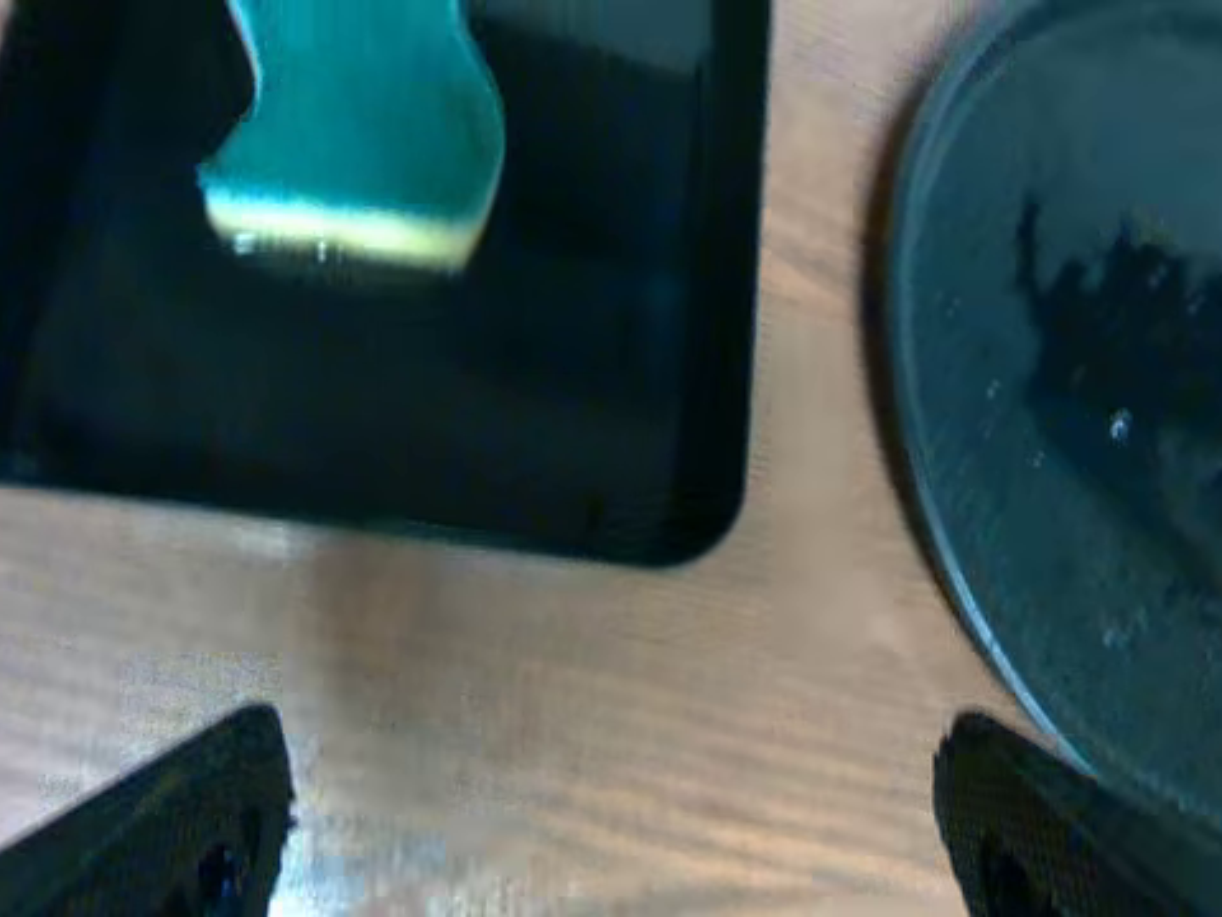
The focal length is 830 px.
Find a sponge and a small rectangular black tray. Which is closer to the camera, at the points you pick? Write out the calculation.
Sponge: pixel (350, 177), depth ≈ 21.0 cm
Small rectangular black tray: pixel (510, 406), depth ≈ 23.8 cm
Comparison: 21.0 < 23.8
Answer: sponge
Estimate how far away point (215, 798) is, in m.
0.08
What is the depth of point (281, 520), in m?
0.21
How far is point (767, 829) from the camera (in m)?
0.23
